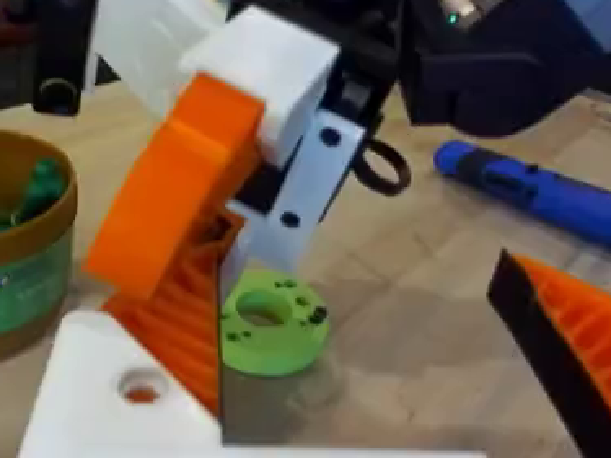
Input: Less than 20 in from the camera: is that where the point at x=395, y=385 is? True or false?
Output: True
Input: What depth would a depth sensor at the camera report for the point at x=409, y=211? Answer in inches. Reply in plain English.
Output: The point at x=409, y=211 sits 21.7 in from the camera.
Input: How far is the orange ribs at pixel x=184, y=323 from where the picture was taken? Answer in inches. Reply in plain English.
Output: The orange ribs at pixel x=184, y=323 sit 4.1 in from the camera.
Input: Find the distance between the point at x=452, y=69 and the camera. Answer in inches. Reply in plain English.
Output: From the viewpoint of this photo, the point at x=452, y=69 is 9.9 in away.
Input: Compute the depth of the point at x=579, y=413 in camera coordinates. Answer in inches. Reply in plain English.
Output: From where the picture was taken, the point at x=579, y=413 is about 4.4 in away.
Input: If I'm looking through this camera, how far away is the point at x=105, y=93? Answer in inches. Reply in plain English.
Output: The distance from the camera to the point at x=105, y=93 is 26.0 in.
Input: What's the z-distance of the point at x=540, y=333 from the camera? Answer in inches. Reply in plain English.
Output: By my estimate, the point at x=540, y=333 is 5.1 in from the camera.
Input: Taking depth into account, what's the distance between the point at x=579, y=413 and the orange ribs at pixel x=184, y=323? Answer in inches. Reply in plain English.
Output: The 3D distance between the point at x=579, y=413 and the orange ribs at pixel x=184, y=323 comes to 2.8 in.
